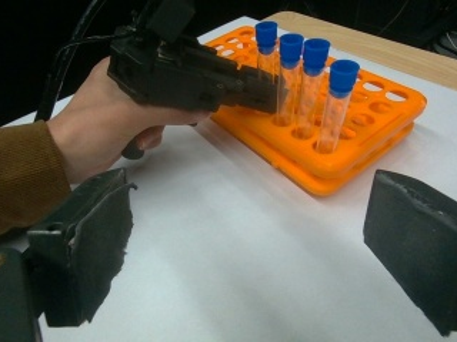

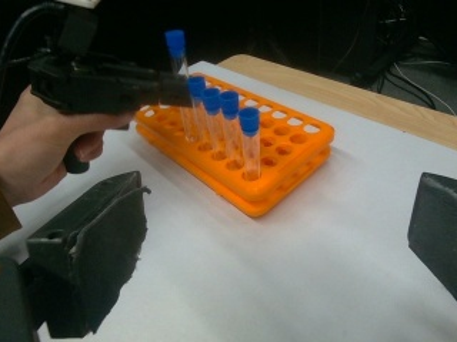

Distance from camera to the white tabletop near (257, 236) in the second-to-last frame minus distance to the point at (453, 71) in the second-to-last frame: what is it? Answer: About -14.6 centimetres
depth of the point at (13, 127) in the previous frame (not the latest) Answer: About 22.2 centimetres
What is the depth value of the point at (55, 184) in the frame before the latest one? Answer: About 22.8 centimetres
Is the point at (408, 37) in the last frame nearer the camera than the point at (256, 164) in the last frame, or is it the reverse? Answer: The point at (256, 164) in the last frame
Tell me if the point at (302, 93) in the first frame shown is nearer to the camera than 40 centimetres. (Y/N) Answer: Y
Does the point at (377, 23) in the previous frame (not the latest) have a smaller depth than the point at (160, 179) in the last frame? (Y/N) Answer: N
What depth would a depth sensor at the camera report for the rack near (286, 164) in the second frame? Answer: About 28.5 centimetres
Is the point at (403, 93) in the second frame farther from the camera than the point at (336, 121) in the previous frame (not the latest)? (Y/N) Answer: Y
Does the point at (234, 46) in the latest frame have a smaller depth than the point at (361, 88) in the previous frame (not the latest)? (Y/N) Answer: N
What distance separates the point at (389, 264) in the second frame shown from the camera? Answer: About 24.7 centimetres
